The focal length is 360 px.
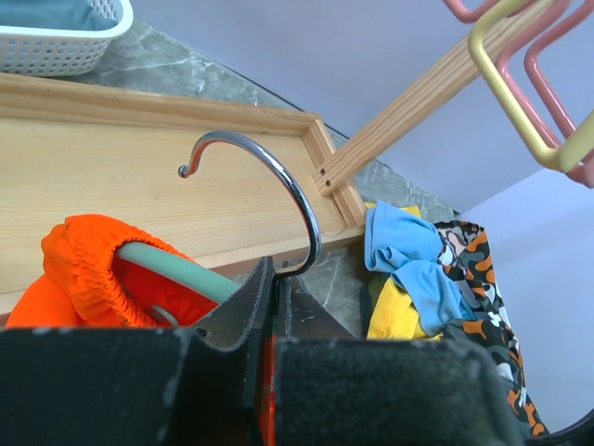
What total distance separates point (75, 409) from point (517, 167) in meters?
0.94

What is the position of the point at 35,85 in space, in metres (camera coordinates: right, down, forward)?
(-0.259, -0.139, 0.357)

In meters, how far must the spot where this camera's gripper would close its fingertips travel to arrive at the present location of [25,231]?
0.31

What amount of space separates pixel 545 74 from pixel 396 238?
438mm

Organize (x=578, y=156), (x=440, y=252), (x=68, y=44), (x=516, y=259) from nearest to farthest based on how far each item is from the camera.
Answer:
(x=578, y=156)
(x=68, y=44)
(x=440, y=252)
(x=516, y=259)

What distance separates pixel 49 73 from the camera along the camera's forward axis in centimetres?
40.9

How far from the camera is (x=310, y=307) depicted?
9.4cm

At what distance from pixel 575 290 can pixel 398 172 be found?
41.2cm

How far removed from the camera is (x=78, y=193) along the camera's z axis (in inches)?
14.90

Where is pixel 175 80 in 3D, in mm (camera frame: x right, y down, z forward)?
(-183, -221, 552)

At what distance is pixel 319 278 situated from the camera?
0.53 metres

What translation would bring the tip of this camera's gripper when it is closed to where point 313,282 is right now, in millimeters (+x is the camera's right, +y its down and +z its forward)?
(31, 63, 370)

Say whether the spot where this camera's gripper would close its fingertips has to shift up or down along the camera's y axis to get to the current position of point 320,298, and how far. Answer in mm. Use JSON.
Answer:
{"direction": "down", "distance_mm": 86}

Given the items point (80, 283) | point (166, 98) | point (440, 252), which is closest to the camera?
point (80, 283)

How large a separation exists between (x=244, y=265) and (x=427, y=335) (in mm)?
261

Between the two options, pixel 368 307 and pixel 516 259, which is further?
pixel 516 259

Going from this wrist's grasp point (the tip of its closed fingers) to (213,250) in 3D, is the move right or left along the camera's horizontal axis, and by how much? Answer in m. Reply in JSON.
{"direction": "left", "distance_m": 0.094}

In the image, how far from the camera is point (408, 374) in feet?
0.10

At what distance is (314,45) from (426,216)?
430 mm

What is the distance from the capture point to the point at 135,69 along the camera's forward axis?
1.686 ft

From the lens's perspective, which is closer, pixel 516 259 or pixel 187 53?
pixel 187 53

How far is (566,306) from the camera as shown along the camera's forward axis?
663mm

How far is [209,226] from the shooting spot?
0.46 m

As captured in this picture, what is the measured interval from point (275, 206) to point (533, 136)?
1.412ft

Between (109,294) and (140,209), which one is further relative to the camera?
(140,209)

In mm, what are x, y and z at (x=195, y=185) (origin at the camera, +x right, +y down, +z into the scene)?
(-130, -52, 472)

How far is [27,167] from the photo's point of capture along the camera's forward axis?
36.0 centimetres
